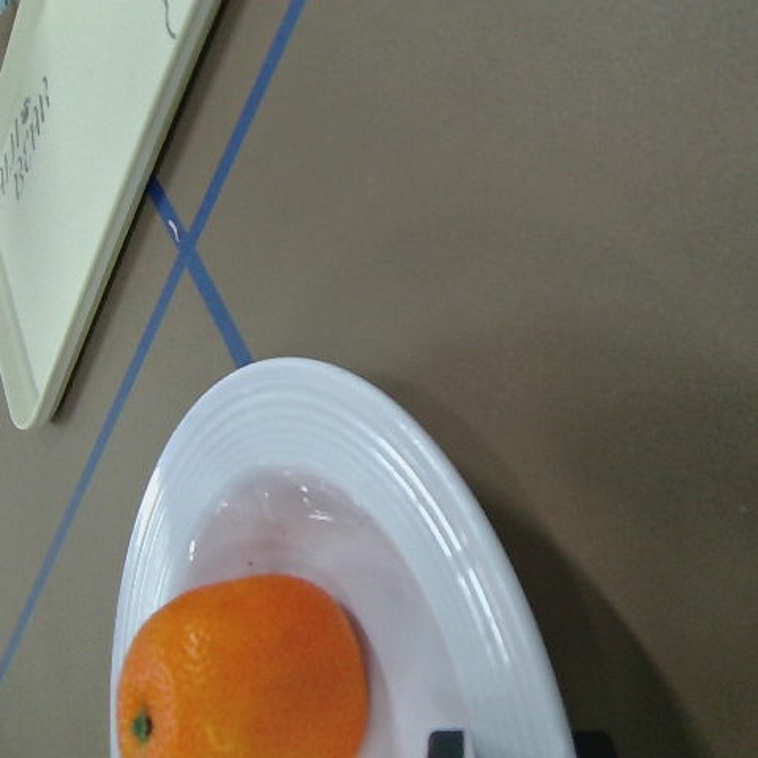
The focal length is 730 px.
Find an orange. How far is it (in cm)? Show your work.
Pixel: (245, 667)
Edges: (123, 666), (363, 666)
Size in the image = 363 - 123 = 240 px
Actual size ≈ 5.9 cm
Depth = focal length * actual size / size in the image = 730 * 5.9 / 240 = 17.9 cm
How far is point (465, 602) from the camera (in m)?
0.141
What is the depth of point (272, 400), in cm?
20.1
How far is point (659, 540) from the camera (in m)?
0.162
